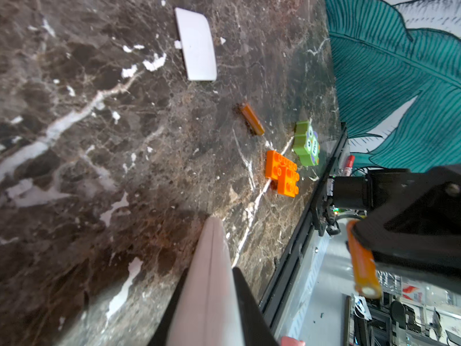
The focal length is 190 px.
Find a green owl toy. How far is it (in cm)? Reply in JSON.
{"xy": [306, 143], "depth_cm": 29.4}
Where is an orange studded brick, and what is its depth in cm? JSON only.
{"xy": [284, 176], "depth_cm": 23.6}
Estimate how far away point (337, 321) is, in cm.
45.0
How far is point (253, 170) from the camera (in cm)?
21.9
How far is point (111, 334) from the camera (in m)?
0.11
